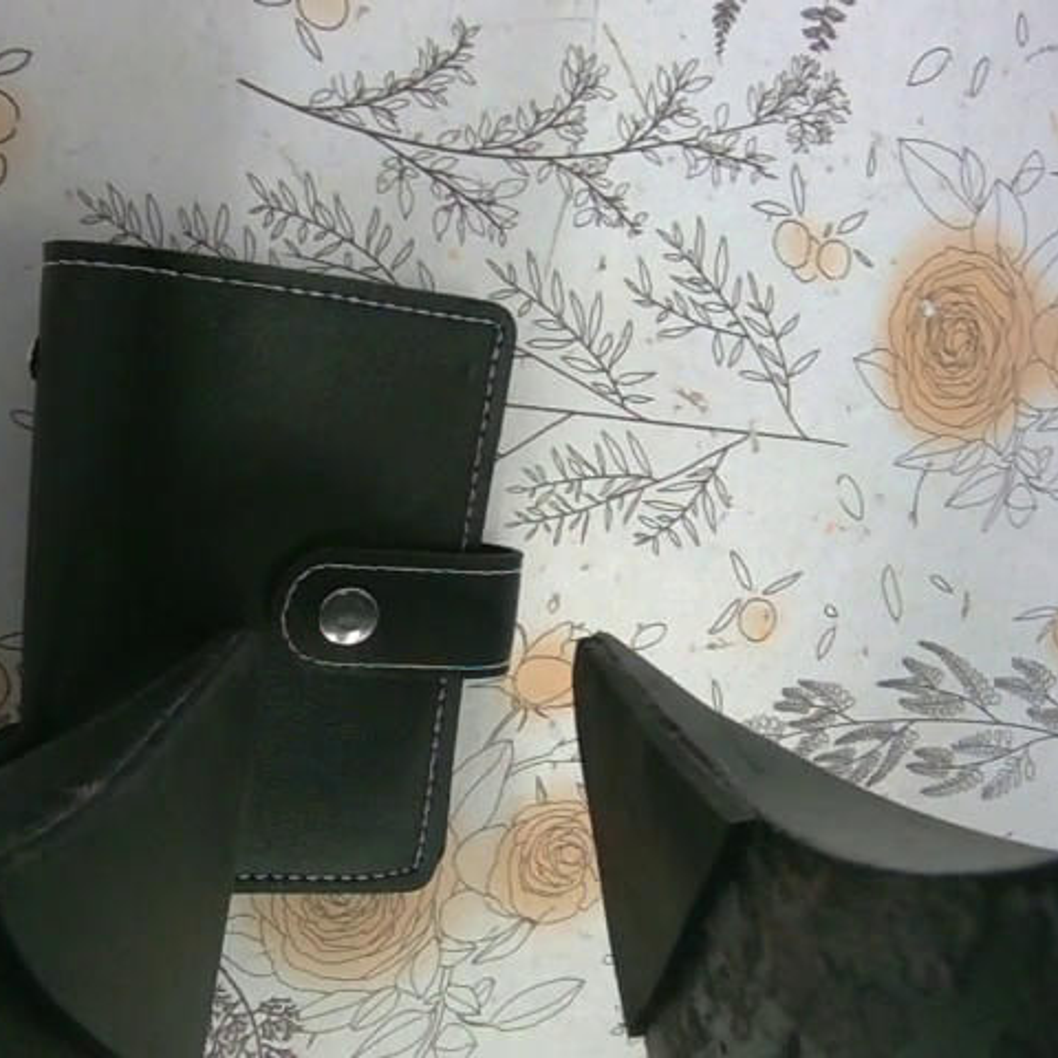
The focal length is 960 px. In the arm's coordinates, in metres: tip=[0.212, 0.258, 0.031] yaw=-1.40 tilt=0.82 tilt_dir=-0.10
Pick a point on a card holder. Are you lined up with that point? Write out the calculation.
Card holder: pixel (272, 397)
Spot straight below the gripper: (402, 646)
Error right in the image ≈ -0.021 m
Error up in the image ≈ 0.040 m
Image right, in the arm's axes = (cos(yaw), sin(yaw)) = (cos(-1.40), sin(-1.40)) = (0.170, -0.985)
Image up, in the arm's axes = (-sin(yaw), cos(yaw)) = (0.985, 0.170)
Move = error right · image right + error up · image up = -0.021 · (0.170, -0.985) + 0.040 · (0.985, 0.170) = (0.036, 0.027) m
Target = tip + move = (0.212, 0.258) + (0.036, 0.027) = (0.248, 0.285) m
Length of the move = √(0.036² + 0.027²) = 0.045 m
Lined up (within 0.02 m)? 0.045 ≥ 0.02, so no
